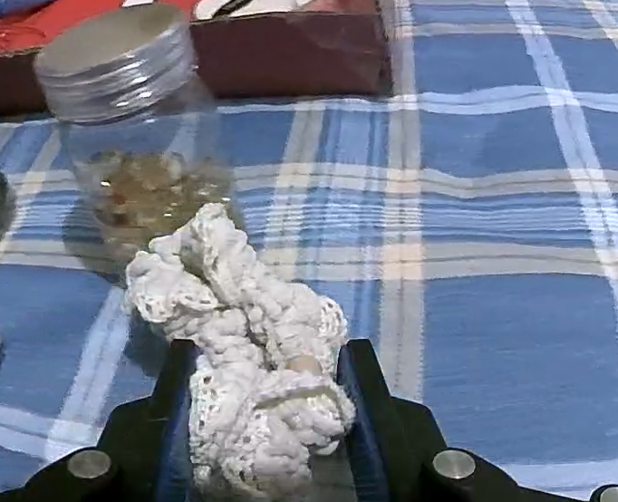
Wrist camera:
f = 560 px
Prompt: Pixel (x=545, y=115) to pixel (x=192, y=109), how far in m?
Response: 0.139 metres

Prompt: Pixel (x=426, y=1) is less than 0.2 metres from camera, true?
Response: no

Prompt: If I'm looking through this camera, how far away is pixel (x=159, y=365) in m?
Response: 0.151 metres

